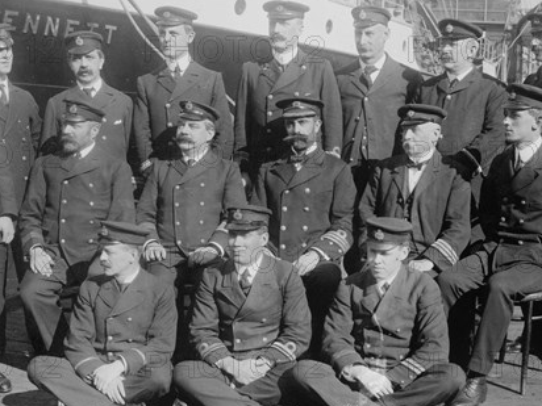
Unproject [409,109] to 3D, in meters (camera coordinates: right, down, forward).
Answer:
(0.84, -0.57, 4.78)

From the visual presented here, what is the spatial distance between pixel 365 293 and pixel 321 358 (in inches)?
20.7

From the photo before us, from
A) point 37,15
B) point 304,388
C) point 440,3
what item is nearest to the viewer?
point 304,388

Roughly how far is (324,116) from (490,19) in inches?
901

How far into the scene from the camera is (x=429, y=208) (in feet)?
15.8

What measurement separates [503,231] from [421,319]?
0.98 metres

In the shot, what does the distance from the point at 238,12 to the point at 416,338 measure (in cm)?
838

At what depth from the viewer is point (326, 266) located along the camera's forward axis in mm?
4790

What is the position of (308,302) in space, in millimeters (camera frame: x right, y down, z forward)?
(232, 618, 4894)

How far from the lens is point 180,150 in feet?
17.5

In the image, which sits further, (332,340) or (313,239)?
(313,239)

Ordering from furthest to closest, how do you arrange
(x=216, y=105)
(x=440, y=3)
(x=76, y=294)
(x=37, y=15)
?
1. (x=440, y=3)
2. (x=37, y=15)
3. (x=216, y=105)
4. (x=76, y=294)

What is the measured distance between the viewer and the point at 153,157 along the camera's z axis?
5.73 meters

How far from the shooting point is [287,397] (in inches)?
165

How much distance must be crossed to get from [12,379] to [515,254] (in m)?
3.18

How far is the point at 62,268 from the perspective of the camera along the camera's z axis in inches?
192

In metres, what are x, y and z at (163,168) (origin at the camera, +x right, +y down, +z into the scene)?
(-0.70, -0.22, 5.17)

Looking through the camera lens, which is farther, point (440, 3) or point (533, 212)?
point (440, 3)

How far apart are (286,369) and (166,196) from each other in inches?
58.8

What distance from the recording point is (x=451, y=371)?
4.07 metres

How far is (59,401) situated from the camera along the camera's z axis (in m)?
4.18

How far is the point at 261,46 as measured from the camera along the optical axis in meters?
12.0

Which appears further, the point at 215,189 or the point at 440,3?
the point at 440,3
